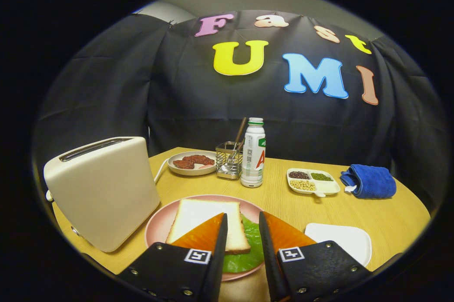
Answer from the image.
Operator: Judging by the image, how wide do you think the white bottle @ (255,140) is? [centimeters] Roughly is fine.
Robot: 5 cm.
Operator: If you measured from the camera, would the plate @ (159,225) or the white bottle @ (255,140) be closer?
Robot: The plate.
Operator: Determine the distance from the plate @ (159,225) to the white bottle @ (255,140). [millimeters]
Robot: 292 mm.
